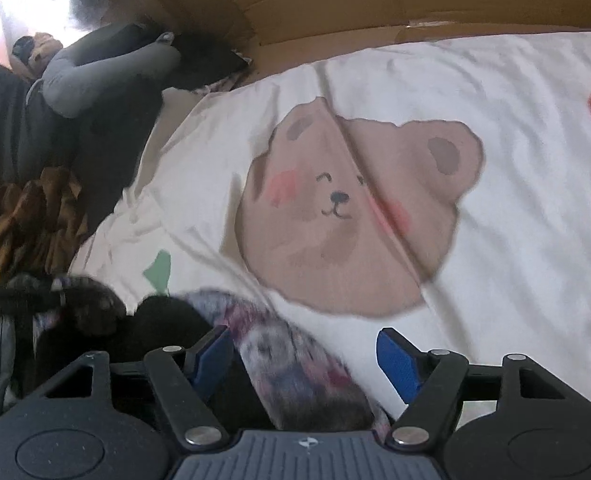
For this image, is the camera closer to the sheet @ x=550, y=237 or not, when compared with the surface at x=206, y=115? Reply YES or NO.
YES
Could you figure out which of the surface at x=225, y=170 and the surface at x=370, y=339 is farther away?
the surface at x=225, y=170
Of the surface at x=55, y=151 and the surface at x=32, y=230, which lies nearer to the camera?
the surface at x=32, y=230
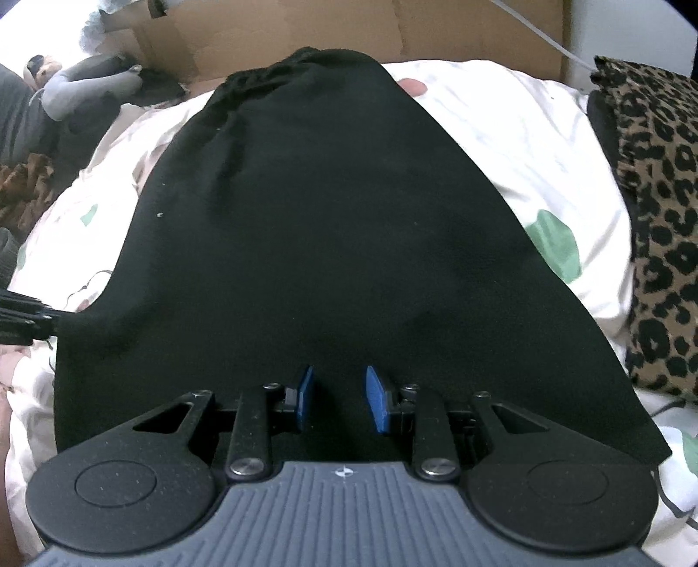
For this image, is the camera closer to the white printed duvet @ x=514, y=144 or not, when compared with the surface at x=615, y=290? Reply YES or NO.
NO
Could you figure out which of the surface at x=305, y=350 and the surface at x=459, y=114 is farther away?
the surface at x=459, y=114
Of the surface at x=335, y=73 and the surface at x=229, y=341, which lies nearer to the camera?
the surface at x=229, y=341
